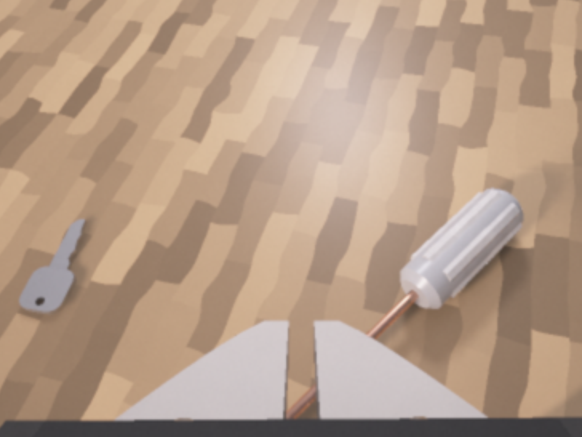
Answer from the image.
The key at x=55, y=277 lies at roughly 9 inches from the camera.
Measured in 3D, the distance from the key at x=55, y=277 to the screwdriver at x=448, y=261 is 6 inches.
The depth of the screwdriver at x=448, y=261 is 8 inches.
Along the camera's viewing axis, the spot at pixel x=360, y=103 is 11 inches out.
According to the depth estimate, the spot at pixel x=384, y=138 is 10 inches from the camera.
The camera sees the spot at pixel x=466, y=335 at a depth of 8 inches.
